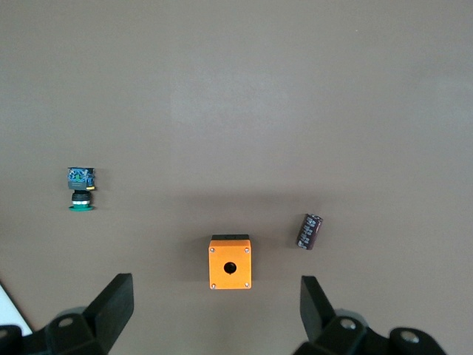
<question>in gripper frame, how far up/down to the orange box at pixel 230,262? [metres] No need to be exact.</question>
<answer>Move 0.13 metres down.</answer>
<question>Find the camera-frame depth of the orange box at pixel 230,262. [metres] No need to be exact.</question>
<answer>I'd say 0.50 metres.</answer>
